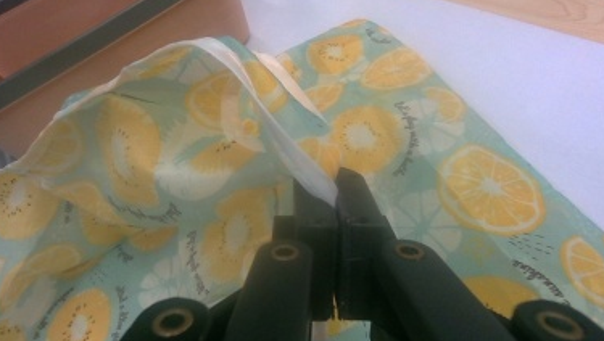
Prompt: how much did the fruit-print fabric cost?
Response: can't tell from the photo

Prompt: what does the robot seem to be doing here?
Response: it seems to be gripping the pale edge of a fruit-print fabric item to handle or open it.

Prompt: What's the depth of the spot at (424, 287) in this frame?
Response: 2.4 inches

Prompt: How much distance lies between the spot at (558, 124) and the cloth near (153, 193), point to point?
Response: 9.4 inches

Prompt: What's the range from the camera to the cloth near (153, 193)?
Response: 6.7 inches

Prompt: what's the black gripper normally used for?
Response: grabbing and holding things

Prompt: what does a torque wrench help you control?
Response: how tightly a bolt is turned

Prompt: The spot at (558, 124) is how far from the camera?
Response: 8.6 inches

